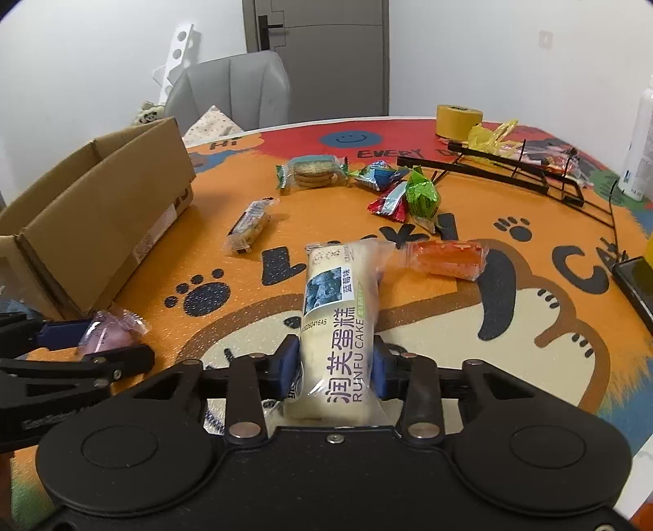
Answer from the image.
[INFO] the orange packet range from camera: 20.3 centimetres
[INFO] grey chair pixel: (232, 90)
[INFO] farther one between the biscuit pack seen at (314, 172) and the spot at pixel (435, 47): the spot at pixel (435, 47)
